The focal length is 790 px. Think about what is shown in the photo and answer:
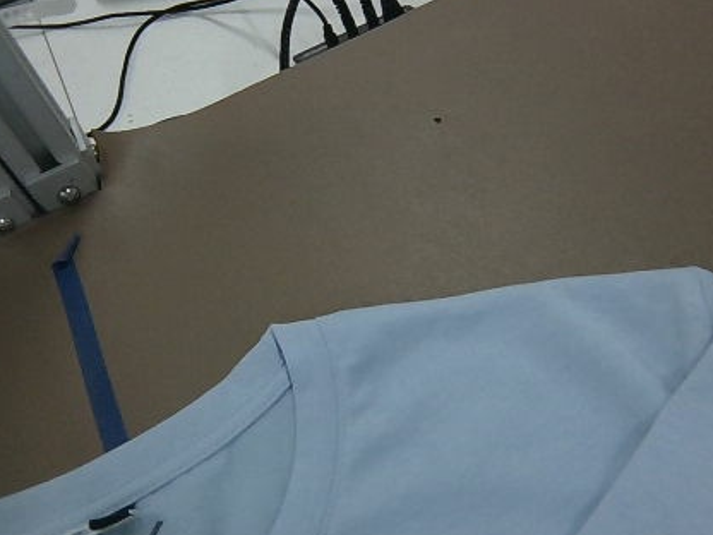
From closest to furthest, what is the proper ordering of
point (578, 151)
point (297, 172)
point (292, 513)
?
point (292, 513)
point (578, 151)
point (297, 172)

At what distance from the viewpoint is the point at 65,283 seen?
1.184 ft

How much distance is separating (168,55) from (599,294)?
0.422 m

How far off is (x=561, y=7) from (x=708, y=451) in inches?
9.51

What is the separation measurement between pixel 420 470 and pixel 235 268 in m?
0.123

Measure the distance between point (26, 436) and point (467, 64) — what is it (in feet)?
0.865

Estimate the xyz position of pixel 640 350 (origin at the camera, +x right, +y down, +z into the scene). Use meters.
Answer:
(0.106, 0.031, 0.294)

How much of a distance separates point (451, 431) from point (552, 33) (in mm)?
218

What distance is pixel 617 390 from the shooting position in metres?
0.287

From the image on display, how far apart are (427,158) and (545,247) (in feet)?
0.240

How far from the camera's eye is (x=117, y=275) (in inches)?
14.12

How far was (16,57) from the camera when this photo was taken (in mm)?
323

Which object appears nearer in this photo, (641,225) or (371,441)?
(371,441)

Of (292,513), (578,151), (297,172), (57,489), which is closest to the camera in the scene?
(292,513)

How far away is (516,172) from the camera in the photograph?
35.1 cm

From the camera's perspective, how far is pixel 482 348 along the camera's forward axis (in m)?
0.306

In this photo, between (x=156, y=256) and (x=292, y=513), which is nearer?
(x=292, y=513)

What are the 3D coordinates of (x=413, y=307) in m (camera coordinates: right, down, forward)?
(0.023, 0.016, 0.321)

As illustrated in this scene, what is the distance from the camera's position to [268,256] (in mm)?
350

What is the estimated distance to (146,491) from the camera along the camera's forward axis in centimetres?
29.8

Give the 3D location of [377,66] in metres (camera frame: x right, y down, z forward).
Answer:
(0.011, -0.104, 0.406)

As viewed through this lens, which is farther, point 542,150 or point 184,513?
point 542,150

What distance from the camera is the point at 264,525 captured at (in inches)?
11.14
